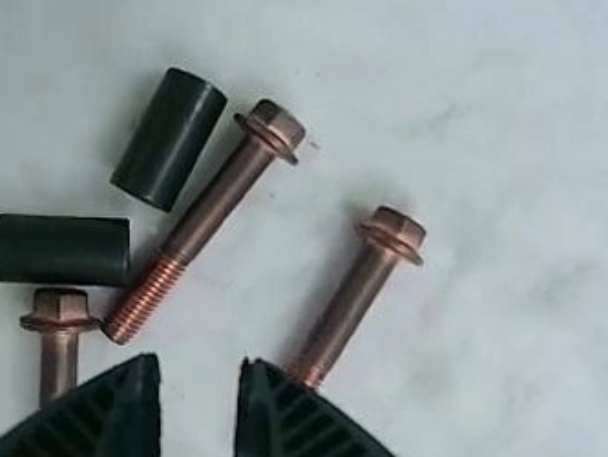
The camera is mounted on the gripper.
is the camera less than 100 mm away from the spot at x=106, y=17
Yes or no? no
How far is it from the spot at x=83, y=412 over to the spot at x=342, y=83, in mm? 133
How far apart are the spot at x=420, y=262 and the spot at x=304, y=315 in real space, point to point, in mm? 34
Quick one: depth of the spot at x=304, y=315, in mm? 221
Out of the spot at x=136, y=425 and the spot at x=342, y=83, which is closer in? spot at x=136, y=425
